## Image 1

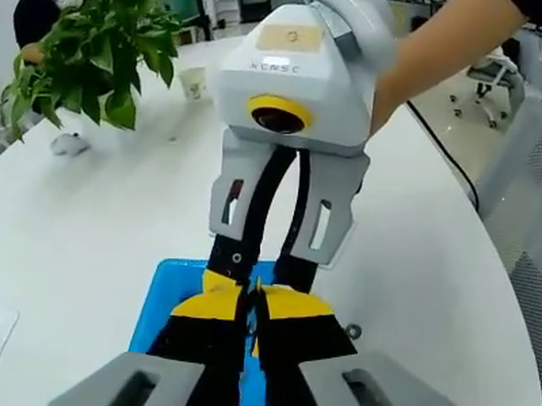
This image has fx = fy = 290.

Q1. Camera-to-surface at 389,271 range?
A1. Approximately 27 cm

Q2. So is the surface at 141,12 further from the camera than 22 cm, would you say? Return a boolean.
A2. True

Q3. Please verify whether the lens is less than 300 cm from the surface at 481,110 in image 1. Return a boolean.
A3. True

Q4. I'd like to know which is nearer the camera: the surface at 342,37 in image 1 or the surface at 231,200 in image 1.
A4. The surface at 342,37 in image 1

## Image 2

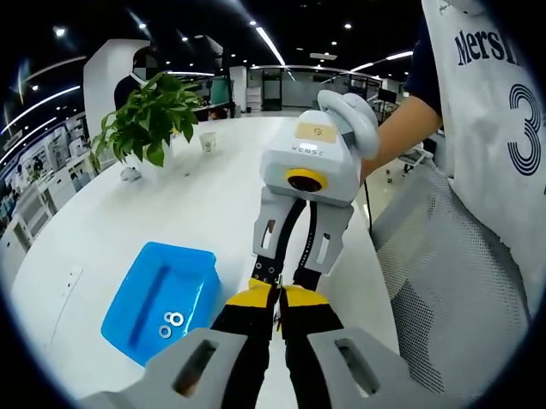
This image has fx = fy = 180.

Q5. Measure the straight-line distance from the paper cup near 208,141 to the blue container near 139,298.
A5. Approximately 60 cm

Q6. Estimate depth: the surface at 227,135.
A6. Approximately 95 cm

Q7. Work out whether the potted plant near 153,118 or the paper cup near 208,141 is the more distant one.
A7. The paper cup

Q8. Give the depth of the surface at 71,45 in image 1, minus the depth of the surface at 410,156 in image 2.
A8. -133 cm

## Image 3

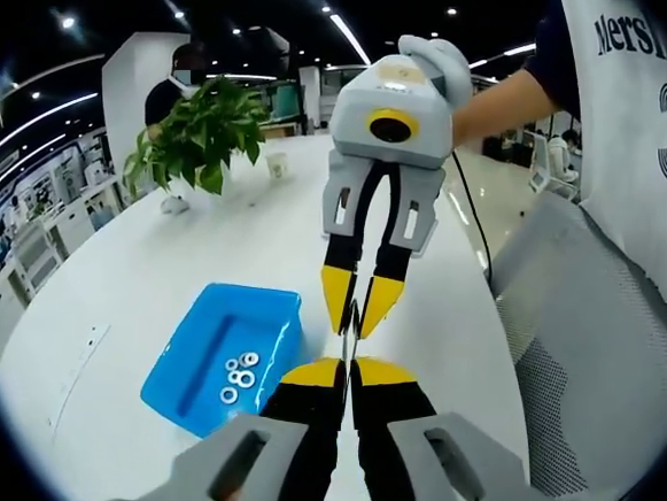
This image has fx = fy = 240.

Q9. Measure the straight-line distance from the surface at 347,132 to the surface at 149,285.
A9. Approximately 42 cm

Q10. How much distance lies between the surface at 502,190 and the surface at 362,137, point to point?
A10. Approximately 336 cm

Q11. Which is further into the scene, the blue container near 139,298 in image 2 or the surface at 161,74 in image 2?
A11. The surface at 161,74 in image 2

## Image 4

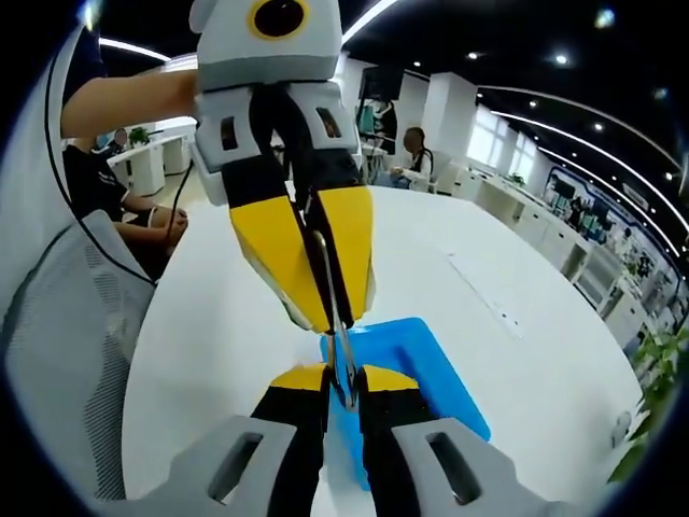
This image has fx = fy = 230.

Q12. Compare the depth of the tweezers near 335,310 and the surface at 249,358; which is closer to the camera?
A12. The tweezers near 335,310

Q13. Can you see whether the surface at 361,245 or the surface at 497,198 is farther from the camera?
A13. The surface at 497,198

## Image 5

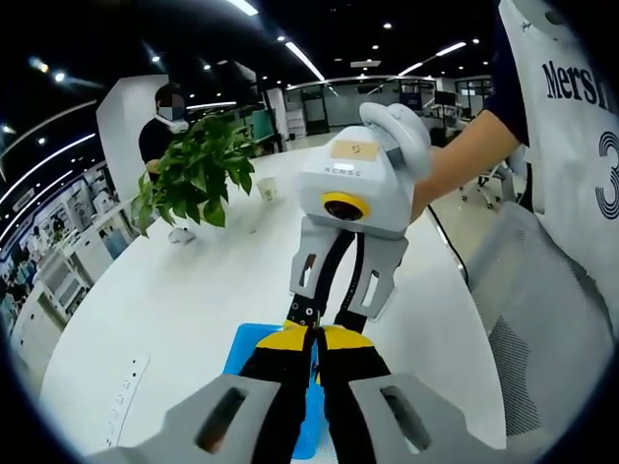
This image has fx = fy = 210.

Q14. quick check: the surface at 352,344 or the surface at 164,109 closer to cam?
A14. The surface at 352,344

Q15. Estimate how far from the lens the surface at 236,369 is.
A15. Approximately 21 cm

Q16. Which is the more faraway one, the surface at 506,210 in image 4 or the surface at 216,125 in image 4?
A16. The surface at 506,210 in image 4

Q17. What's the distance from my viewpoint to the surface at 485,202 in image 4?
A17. Approximately 263 cm

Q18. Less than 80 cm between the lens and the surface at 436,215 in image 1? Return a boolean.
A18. True

